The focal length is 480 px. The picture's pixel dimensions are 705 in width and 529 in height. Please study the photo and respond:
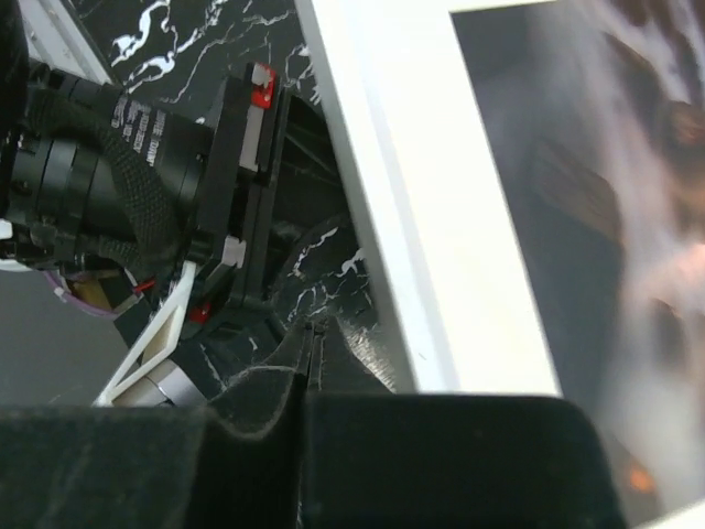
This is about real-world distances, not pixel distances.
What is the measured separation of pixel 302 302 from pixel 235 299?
244 mm

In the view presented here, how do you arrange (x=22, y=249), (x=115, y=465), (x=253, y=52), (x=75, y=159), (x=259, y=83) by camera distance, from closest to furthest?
(x=115, y=465) → (x=75, y=159) → (x=259, y=83) → (x=22, y=249) → (x=253, y=52)

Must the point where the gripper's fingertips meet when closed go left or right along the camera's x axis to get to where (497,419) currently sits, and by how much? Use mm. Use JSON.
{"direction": "right", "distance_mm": 22}

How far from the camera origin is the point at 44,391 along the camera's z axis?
0.448 m

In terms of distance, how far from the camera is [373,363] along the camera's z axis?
0.391m

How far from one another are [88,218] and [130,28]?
1.206ft

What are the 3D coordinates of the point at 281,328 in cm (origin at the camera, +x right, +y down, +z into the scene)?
(-6.1, 5.5, 40.8)

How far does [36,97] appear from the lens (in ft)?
0.482

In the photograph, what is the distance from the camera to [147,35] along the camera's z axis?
439mm

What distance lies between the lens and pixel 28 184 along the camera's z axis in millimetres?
152

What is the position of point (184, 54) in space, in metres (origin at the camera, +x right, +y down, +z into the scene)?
(-0.154, -0.191, 0.431)

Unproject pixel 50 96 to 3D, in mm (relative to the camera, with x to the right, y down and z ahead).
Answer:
(-96, -53, 148)

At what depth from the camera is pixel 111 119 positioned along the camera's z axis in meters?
0.157

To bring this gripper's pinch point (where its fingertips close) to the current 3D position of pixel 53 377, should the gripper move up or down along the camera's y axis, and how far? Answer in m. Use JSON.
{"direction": "down", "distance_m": 0.089}

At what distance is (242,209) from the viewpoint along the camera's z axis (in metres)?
0.172

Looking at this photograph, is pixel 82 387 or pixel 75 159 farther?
pixel 82 387

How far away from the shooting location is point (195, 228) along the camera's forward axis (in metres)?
0.150

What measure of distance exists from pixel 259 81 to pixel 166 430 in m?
0.177

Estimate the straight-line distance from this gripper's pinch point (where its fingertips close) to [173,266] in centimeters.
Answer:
5.8

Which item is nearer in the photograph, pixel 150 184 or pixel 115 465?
pixel 115 465

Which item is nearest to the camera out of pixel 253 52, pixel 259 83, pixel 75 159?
pixel 75 159

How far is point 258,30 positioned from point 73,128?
0.313 m

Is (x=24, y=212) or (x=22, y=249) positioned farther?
(x=22, y=249)

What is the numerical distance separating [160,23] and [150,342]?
0.395m

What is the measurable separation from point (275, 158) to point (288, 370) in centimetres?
10.8

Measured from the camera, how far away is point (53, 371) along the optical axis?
447 millimetres

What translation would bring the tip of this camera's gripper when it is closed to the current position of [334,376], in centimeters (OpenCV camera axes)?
(0.8, 0.2, -5.7)
